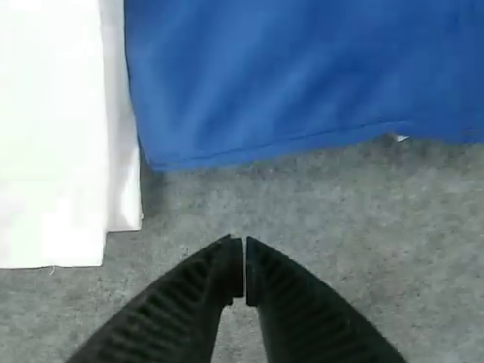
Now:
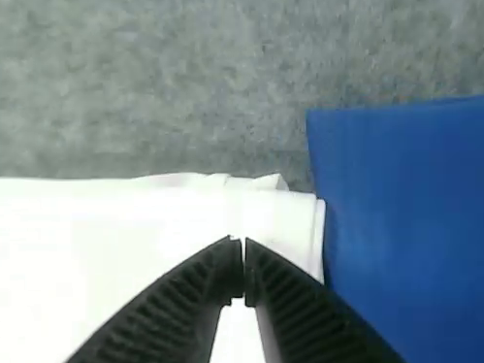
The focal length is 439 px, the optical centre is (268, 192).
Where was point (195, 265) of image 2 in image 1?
on the gripper
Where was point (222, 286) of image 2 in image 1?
on the gripper
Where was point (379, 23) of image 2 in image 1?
out of view
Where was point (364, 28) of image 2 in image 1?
out of view
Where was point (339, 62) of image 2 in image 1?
out of view
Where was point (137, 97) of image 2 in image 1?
out of view
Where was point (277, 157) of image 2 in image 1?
out of view
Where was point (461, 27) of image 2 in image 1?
out of view
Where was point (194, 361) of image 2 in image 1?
on the gripper
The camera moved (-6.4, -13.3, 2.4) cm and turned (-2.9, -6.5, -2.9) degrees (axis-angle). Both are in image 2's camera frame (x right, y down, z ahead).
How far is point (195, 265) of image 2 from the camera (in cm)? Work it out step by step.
Same point in image 1: it moves with the camera, so can't triangulate
Depth ≈ 11.7 cm
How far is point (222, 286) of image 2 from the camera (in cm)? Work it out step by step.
Same point in image 1: it moves with the camera, so can't triangulate
Depth ≈ 11.9 cm
